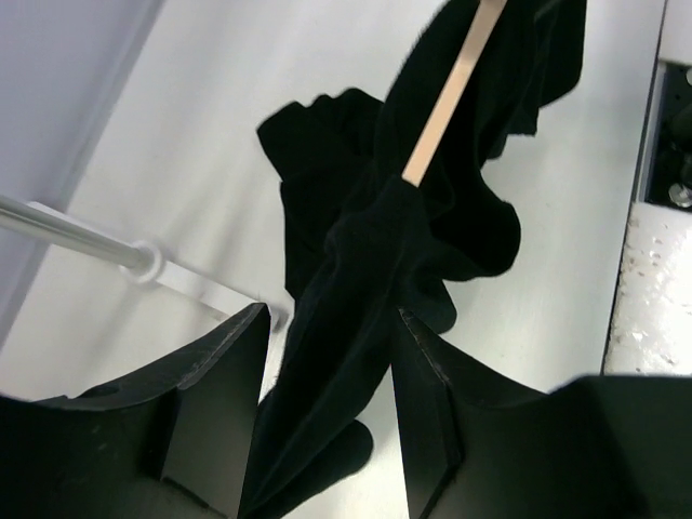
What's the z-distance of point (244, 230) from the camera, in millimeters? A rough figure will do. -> ~540 millimetres
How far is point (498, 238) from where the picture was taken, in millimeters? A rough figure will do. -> ~232 millimetres
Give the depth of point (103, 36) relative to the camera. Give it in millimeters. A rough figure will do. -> ~588 millimetres
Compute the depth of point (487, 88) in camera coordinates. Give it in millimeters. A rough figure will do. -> ~172 millimetres
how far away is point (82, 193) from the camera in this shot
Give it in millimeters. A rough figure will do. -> ~574 millimetres
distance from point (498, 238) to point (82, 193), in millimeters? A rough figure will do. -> ~565 millimetres
